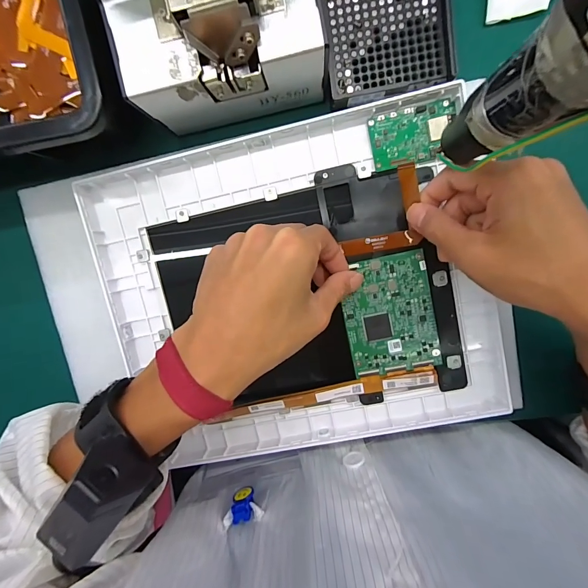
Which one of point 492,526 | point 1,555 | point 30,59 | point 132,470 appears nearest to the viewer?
point 132,470

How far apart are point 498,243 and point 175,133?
24.9 centimetres

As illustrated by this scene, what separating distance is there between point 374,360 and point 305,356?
0.736 ft

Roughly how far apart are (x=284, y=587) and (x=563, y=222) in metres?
0.264

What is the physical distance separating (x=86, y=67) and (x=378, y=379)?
0.960ft

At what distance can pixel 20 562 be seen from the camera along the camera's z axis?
200mm

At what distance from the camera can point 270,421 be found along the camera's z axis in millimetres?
302

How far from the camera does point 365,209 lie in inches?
10.42

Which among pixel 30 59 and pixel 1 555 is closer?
pixel 1 555

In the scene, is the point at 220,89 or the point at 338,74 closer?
the point at 220,89

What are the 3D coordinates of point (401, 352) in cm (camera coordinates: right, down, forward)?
(8.7, 4.7, 27.3)

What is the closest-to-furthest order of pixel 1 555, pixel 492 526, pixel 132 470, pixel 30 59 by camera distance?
pixel 132 470 < pixel 1 555 < pixel 492 526 < pixel 30 59

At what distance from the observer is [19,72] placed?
0.892 feet

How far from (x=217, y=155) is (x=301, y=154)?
6.7 cm

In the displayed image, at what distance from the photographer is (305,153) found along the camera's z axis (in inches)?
10.63

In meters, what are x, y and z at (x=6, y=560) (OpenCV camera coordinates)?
(-0.168, 0.155, 0.197)

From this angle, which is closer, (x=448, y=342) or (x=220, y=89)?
(x=220, y=89)

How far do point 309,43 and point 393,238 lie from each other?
0.457ft

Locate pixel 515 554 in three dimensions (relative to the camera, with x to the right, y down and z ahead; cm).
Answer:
(14.1, 16.6, 21.5)

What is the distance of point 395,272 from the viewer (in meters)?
0.265

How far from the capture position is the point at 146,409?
199 millimetres

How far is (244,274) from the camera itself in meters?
0.199

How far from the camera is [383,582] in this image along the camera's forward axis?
0.193m
